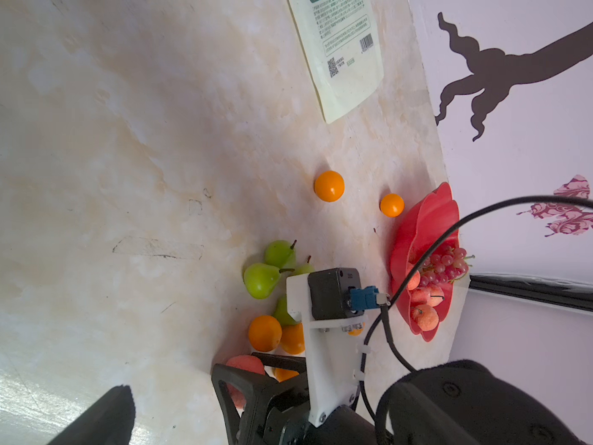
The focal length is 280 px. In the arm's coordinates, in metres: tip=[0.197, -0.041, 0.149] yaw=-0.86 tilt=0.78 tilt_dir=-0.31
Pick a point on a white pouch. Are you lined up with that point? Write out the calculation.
White pouch: at (335, 23)
Where the gripper would land if it went straight down: (126, 303)
Gap right in the picture ~ 0.219 m
Gap up in the picture ~ 0.251 m
Picture right, in the arm's axes = (cos(yaw), sin(yaw)) = (cos(-0.86), sin(-0.86)) = (0.652, -0.758)
Picture up, in the arm's axes = (-sin(yaw), cos(yaw)) = (0.758, 0.652)
Move = gap right * picture right + gap up * picture up = 0.219 * (0.652, -0.758) + 0.251 * (0.758, 0.652) = (0.333, -0.002) m
Target = tip + move = (0.197, -0.041) + (0.333, -0.002) = (0.530, -0.043) m
Length of the move = sqrt(0.333**2 + (-0.002)**2) = 0.333 m
Lined up (within 0.02 m)? 0.333 >= 0.02, so no
